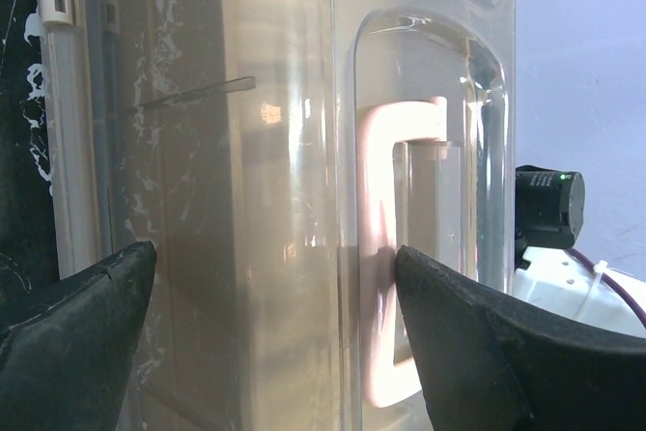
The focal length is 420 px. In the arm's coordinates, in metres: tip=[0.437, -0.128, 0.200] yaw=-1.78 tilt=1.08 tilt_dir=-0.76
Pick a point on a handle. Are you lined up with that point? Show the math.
Handle: at (379, 257)
Spot straight below the gripper: (272, 252)
Gap right in the image ≈ 0.021 m
Gap up in the image ≈ -0.001 m
Image right, in the arm's axes = (cos(yaw), sin(yaw)) = (cos(-1.78), sin(-1.78)) = (-0.208, -0.978)
Image up, in the arm's axes = (-sin(yaw), cos(yaw)) = (0.978, -0.208)
Move = gap right × image right + gap up × image up = 0.021 × (-0.208, -0.978) + (-0.001) × (0.978, -0.208) = (-0.005, -0.020) m
Goal = tip + move = (0.437, -0.128) + (-0.005, -0.020) = (0.432, -0.148) m
Length of the move = √((-0.005)² + (-0.020)²) = 0.021 m
Lined up (within 0.02 m)? 0.021 ≥ 0.02, so no
